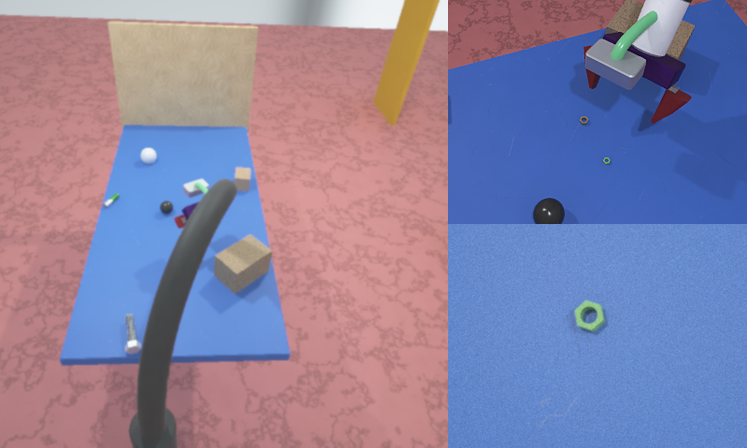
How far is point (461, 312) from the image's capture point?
0.185m

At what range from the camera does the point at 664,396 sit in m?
0.169

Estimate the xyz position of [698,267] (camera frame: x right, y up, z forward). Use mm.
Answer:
(37, 25, 174)

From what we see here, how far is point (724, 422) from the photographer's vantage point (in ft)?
0.539

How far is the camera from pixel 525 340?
180mm

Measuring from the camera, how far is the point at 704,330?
0.558 feet

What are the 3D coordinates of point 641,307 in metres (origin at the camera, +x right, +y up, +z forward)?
(0.016, 0.011, 0.175)

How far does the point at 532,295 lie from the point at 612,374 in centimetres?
4.3

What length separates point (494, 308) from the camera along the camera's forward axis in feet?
0.602

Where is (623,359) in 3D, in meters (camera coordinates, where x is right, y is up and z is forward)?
(0.010, -0.009, 0.173)

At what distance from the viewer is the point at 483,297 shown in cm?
18.5

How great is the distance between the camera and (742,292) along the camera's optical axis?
0.558ft

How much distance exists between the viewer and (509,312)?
0.182 meters
